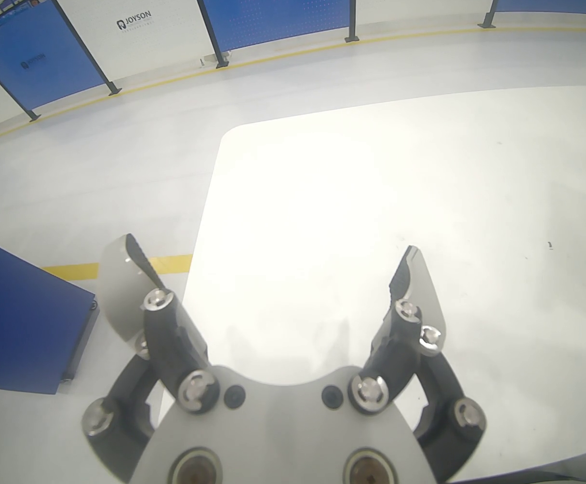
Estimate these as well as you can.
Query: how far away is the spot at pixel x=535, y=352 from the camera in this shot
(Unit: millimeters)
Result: ~219 millimeters
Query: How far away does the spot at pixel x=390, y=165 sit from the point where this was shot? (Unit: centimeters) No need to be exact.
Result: ~39 centimeters
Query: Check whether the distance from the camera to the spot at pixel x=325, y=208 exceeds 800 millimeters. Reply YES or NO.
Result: NO
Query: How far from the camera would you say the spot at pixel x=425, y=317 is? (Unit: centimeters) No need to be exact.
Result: ~9 centimeters
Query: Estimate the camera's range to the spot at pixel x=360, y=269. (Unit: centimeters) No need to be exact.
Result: ~30 centimeters
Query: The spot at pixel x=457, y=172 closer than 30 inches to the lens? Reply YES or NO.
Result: YES
